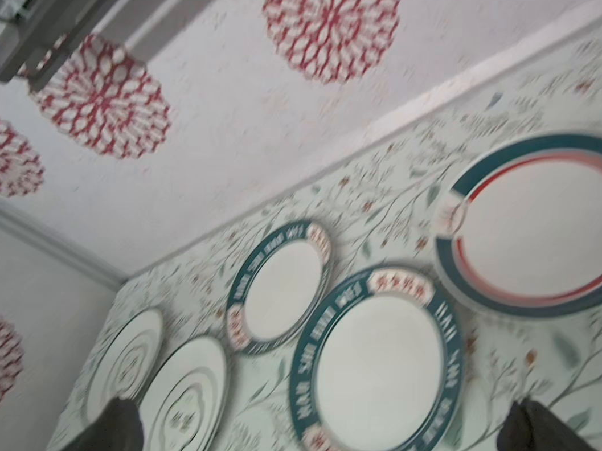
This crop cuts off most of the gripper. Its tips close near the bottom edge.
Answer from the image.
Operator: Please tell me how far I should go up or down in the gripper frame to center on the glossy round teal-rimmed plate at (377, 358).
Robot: Down by 0.196 m.
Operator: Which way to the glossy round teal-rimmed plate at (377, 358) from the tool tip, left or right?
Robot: Right.
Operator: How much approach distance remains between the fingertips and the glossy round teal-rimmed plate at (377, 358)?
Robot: 0.205 m.
